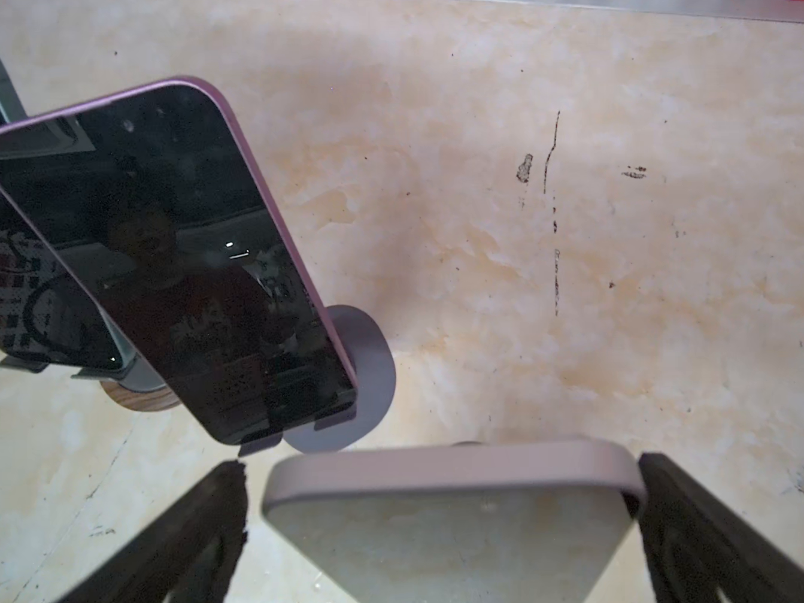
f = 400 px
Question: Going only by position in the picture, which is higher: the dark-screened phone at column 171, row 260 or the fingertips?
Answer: the dark-screened phone at column 171, row 260

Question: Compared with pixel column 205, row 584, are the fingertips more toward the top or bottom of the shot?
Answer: top

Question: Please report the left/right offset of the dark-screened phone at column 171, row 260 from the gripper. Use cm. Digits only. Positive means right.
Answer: -9.5

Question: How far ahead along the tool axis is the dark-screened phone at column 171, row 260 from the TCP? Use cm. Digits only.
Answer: 6.5

